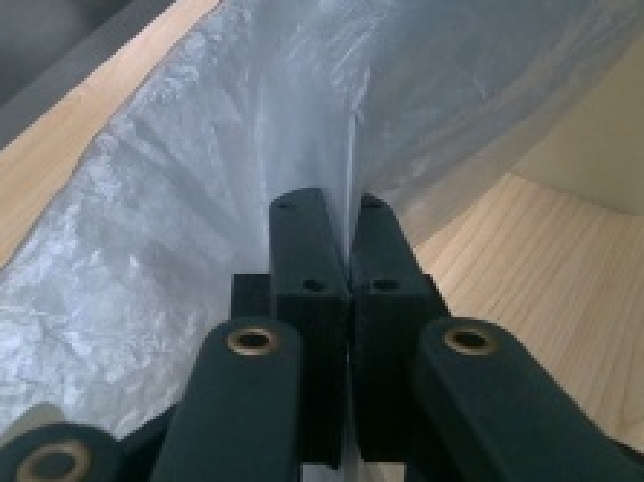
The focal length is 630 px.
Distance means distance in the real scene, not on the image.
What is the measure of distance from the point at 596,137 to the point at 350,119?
224 millimetres

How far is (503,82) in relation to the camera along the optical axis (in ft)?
0.456

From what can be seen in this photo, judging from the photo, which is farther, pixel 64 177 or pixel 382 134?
pixel 64 177

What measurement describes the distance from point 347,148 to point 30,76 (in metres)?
1.803

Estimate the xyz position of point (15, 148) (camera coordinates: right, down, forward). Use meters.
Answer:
(-0.251, -0.076, 0.488)

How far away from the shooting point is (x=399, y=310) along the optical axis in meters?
0.079

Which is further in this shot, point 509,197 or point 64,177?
point 64,177

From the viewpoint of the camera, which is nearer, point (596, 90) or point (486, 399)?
point (486, 399)

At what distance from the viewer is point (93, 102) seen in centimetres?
50.1

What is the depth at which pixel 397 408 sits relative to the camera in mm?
81

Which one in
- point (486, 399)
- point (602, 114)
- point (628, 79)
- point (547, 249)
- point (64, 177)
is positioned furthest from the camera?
point (64, 177)

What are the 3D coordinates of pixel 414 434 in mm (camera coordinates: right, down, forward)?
(11, 23, 78)

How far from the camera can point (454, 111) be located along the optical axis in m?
0.130

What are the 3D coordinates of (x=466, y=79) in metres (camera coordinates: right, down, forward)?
(0.030, -0.034, 0.134)

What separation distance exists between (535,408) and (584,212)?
0.300m

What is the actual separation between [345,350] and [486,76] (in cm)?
8.1

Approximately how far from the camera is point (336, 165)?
4.40 inches

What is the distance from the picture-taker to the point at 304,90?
13.0 centimetres

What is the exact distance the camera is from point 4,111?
1.585m

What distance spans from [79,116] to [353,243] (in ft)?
1.510

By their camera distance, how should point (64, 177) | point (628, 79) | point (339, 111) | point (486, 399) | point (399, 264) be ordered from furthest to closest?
point (64, 177) → point (628, 79) → point (339, 111) → point (399, 264) → point (486, 399)

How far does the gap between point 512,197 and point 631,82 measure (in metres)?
0.100

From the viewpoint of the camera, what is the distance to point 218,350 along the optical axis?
70 millimetres
